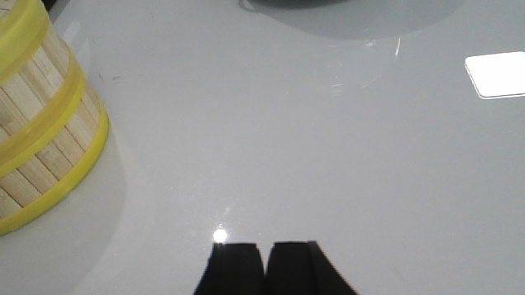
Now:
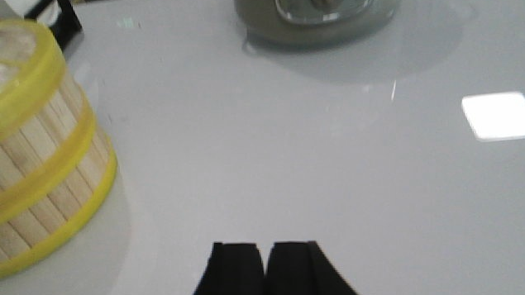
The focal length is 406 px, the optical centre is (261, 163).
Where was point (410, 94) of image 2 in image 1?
[413, 51]
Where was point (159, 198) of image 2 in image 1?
[152, 159]
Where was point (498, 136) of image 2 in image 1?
[503, 95]
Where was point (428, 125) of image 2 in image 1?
[431, 83]
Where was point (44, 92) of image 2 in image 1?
[26, 47]
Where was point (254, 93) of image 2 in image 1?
[250, 51]
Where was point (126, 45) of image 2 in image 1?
[119, 1]
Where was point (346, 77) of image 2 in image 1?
[347, 33]
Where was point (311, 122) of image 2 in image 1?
[309, 81]
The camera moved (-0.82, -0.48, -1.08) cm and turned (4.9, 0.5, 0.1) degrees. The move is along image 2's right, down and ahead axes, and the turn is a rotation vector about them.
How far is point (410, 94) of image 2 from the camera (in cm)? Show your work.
Match in image 1: (413, 51)
Lens distortion: small
Corrected for the turn = (413, 51) rotated by (-4.9, -0.5, -0.1) degrees = (406, 88)
Disparity in y = 88 − 94 = -6 px, too small to triangulate
Depth by eye ≈ 45.7 cm
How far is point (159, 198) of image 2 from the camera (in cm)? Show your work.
Match in image 1: (152, 159)
Lens distortion: small
Corrected for the turn = (152, 159) rotated by (-4.9, -0.5, -0.1) degrees = (148, 194)
Disparity in x = 148 − 159 = -11 px
Pixels from centre = 148 − 261 = -113 px
Depth = (focal length × move right − pixels from centre × move ahead) ÷ disparity = (406 × (-0.82) − (-113) × (-1.08)) ÷ (-11) = (-332.92 − 122.04) ÷ (-11) = -454.96 ÷ (-11) = 41.4 cm
